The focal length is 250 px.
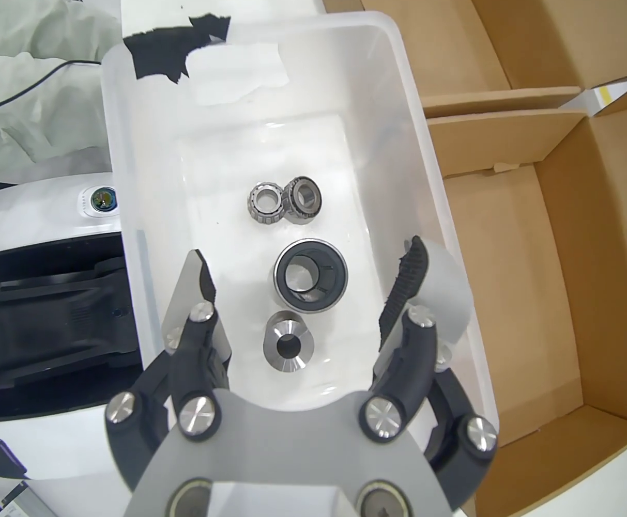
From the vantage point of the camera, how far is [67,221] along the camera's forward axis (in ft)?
1.344

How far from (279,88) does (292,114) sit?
4.0 cm

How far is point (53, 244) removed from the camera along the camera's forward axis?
40.6 centimetres

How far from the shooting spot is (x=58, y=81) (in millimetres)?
322

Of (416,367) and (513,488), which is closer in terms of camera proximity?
(416,367)

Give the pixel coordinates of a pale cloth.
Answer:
[30, 77]

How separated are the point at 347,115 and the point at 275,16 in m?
0.145

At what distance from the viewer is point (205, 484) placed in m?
0.049

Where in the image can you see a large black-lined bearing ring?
(311, 282)

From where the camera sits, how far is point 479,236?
25.8cm

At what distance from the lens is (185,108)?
0.197 metres

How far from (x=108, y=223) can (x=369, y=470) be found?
1.786 ft

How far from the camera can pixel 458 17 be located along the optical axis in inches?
10.58

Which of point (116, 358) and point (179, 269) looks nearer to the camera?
point (179, 269)

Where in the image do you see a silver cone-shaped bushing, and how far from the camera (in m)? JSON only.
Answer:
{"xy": [288, 345], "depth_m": 0.183}

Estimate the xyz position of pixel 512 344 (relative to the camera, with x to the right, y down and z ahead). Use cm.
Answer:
(20.7, 8.9, 25.6)

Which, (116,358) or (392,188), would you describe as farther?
(116,358)

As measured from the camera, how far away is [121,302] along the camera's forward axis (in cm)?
49.8

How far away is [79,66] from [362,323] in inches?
23.00

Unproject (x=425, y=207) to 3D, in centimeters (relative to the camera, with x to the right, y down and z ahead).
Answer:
(7.5, -3.5, 16.5)
